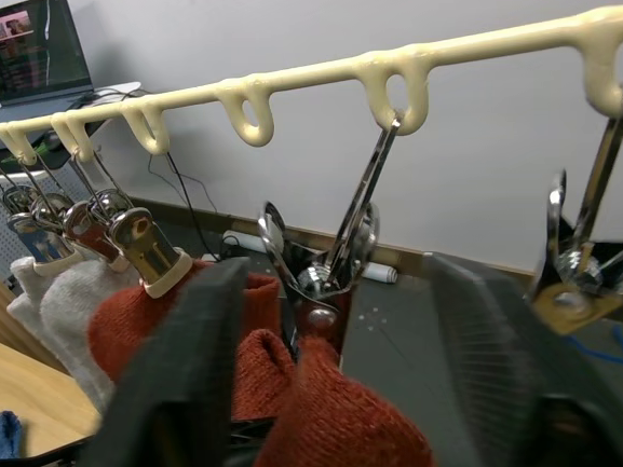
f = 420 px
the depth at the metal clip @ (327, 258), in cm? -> 11 cm.
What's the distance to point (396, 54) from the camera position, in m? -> 0.10 m.
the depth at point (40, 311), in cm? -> 21 cm.
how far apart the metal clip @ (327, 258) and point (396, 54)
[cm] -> 5 cm.
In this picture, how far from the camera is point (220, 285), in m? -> 0.08 m.
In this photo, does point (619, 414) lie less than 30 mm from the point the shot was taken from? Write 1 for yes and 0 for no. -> 0
